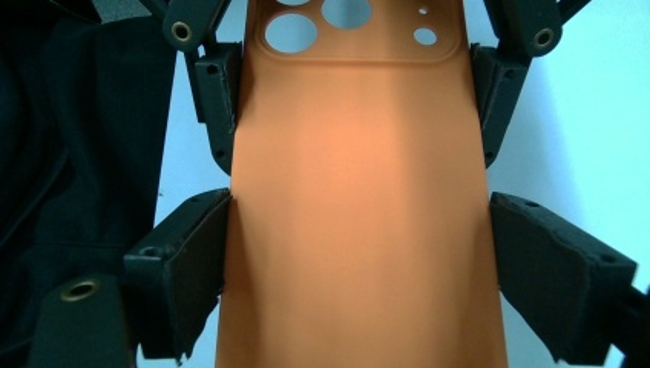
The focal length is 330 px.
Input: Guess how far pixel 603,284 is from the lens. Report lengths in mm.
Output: 55 mm
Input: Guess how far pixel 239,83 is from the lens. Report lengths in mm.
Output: 93 mm
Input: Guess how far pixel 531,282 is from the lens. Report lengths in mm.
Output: 69 mm
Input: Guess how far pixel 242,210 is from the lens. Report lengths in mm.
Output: 83 mm
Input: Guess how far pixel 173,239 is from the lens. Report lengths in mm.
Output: 61 mm
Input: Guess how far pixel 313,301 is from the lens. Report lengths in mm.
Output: 77 mm
